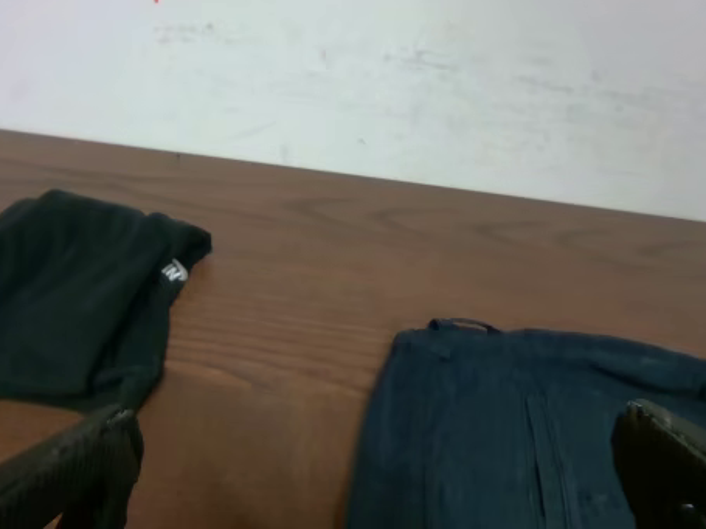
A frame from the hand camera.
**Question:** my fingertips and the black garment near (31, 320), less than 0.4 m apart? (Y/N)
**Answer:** Y

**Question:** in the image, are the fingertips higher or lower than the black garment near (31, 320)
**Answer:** lower

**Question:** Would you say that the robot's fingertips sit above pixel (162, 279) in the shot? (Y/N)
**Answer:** N

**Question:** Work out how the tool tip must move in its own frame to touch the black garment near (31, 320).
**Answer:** left: 0.210 m, down: 0.097 m and forward: 0.180 m

